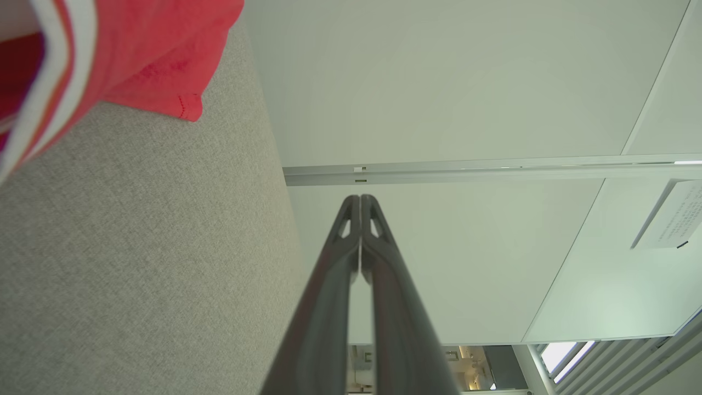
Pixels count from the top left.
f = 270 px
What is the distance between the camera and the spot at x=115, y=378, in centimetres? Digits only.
14.8
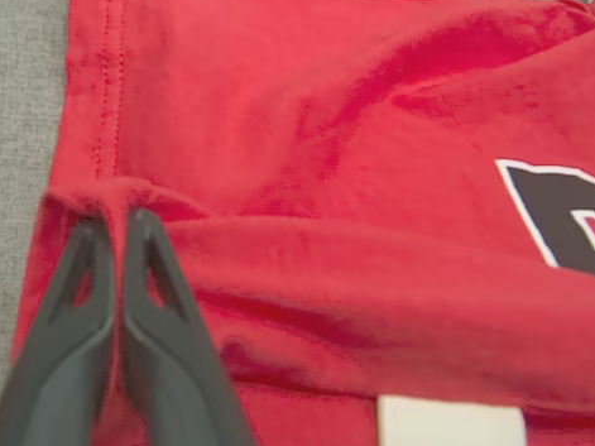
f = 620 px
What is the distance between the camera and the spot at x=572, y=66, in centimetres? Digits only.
23.4
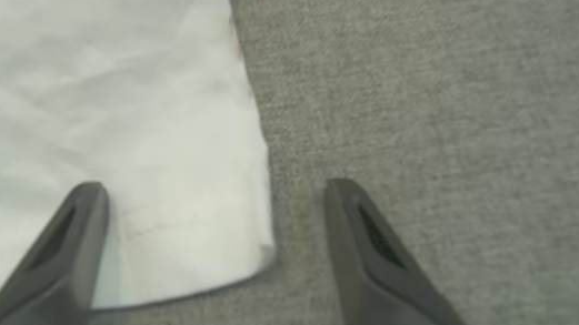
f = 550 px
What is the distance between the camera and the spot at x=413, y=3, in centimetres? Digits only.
11.9
